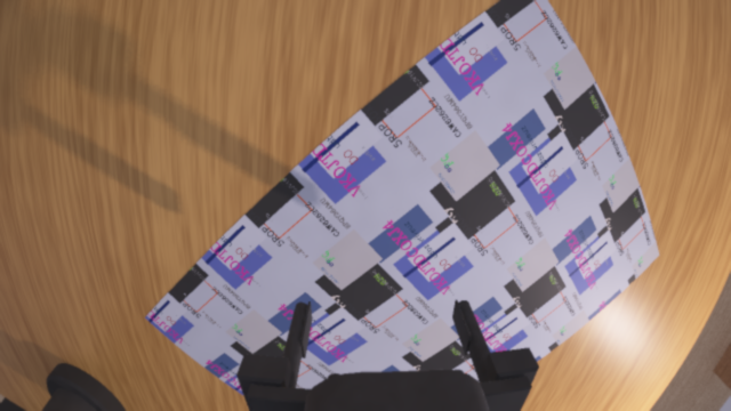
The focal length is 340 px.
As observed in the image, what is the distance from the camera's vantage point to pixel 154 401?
0.214 metres

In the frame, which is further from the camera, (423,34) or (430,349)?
(430,349)

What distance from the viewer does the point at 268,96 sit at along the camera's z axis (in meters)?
0.147

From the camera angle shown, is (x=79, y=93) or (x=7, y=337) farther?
(x=7, y=337)

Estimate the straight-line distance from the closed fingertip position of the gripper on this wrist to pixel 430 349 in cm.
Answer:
7.4

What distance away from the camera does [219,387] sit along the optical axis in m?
0.207

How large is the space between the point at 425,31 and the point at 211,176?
0.400 feet

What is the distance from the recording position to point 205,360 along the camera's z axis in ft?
0.646

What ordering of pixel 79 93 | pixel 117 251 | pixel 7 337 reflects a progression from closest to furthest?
pixel 79 93 < pixel 117 251 < pixel 7 337

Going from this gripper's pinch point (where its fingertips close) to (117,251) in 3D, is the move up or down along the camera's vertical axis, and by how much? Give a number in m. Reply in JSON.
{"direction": "up", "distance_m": 0.019}

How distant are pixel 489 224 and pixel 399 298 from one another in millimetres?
63

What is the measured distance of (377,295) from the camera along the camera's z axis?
18.3cm

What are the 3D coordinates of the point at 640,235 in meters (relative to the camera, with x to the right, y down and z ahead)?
(0.186, 0.021, 0.182)

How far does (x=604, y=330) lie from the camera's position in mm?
208

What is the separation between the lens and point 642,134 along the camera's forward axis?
0.159m

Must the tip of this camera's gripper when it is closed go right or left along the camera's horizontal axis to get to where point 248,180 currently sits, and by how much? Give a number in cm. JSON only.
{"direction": "left", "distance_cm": 6.4}

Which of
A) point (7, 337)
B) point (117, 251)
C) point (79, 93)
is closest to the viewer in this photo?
point (79, 93)

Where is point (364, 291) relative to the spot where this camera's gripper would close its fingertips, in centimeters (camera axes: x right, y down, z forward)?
(-0.8, 0.0, 3.4)

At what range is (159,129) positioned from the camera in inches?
5.83

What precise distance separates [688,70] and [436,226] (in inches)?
8.13

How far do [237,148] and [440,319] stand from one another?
14.5cm

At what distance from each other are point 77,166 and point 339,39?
6.47 inches

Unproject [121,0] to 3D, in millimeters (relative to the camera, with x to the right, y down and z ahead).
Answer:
(-125, -105, 123)

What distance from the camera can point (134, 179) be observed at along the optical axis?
0.155m

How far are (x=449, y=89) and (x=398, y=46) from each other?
31 millimetres

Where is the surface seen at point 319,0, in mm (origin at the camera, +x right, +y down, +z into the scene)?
(-20, -91, 133)
